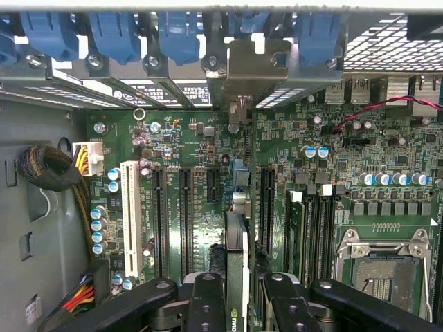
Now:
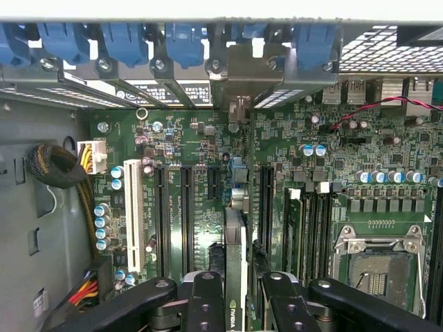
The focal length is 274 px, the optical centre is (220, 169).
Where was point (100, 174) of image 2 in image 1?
[96, 176]
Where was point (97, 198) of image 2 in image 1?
[93, 200]
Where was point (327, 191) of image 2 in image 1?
[330, 193]
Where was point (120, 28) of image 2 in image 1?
[109, 21]
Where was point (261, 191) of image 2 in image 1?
[262, 194]
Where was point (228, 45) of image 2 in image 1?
[226, 41]
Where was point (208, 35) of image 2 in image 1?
[204, 30]
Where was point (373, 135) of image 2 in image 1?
[377, 136]
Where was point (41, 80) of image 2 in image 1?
[29, 78]
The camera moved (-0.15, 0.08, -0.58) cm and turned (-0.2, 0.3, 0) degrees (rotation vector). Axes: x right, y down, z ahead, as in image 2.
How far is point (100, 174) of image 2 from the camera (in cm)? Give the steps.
Match in image 1: (96, 176)
Lens distortion: small
Without the rotation = (96, 176) rotated by (0.2, -0.3, 0) degrees = (94, 175)
Shift in x = 94 - 100 = -6 px, too small to triangulate
Depth ~ 21.2 cm
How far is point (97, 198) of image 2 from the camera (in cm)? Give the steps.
Match in image 1: (93, 200)
Lens distortion: small
Without the rotation = (93, 200) rotated by (0.2, -0.3, 0) degrees = (91, 199)
Shift in x = 91 - 97 = -6 px, too small to triangulate
Depth ~ 21.3 cm
